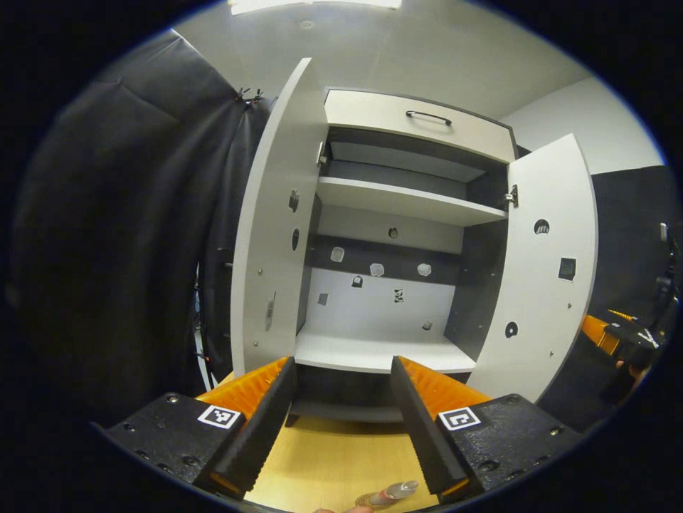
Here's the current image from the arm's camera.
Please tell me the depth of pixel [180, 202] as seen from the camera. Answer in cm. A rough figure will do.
Around 51 centimeters

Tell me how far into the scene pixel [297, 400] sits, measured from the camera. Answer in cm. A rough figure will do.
Around 47 centimeters

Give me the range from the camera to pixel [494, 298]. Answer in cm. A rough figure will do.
Around 45 centimeters

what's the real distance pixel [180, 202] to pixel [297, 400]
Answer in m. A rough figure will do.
Around 0.69 meters

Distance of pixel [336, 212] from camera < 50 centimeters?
No

